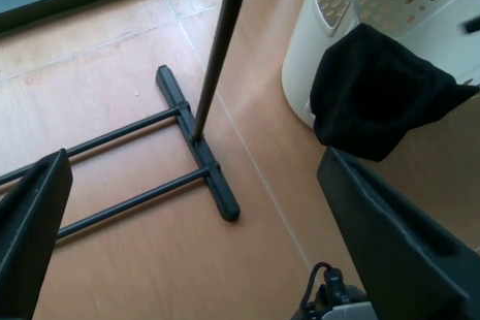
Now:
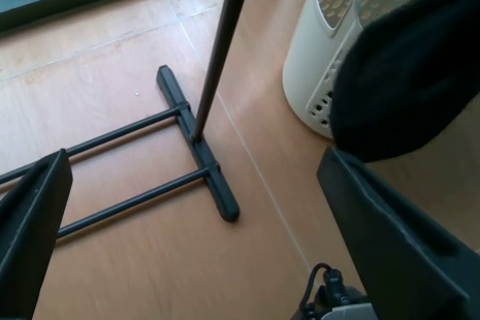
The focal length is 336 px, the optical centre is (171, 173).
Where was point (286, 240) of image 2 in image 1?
[286, 239]
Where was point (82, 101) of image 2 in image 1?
[81, 102]
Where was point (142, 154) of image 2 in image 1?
[142, 154]
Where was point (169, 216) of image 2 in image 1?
[170, 216]
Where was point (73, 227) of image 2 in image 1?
[73, 228]
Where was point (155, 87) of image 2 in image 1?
[154, 87]
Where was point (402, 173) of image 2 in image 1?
[402, 172]
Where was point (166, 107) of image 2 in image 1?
[166, 107]
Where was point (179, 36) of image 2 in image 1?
[178, 36]
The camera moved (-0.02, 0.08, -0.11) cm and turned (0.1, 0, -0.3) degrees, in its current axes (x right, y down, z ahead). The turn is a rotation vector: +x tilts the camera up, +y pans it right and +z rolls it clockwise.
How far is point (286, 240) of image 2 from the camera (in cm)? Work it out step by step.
Match in image 1: (286, 239)
Lens distortion: small
Corrected for the turn = (286, 239) rotated by (-0.1, 0, 0.3) degrees = (286, 240)
Parallax in x = 286 - 286 = 0 px, too small to triangulate
Depth: about 60.9 cm
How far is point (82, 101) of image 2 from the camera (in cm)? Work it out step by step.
Match in image 1: (81, 102)
Lens distortion: small
Corrected for the turn = (81, 102) rotated by (-0.1, 0, 0.3) degrees = (81, 102)
Parallax in x = 81 - 82 = -1 px, too small to triangulate
Depth: about 69.3 cm
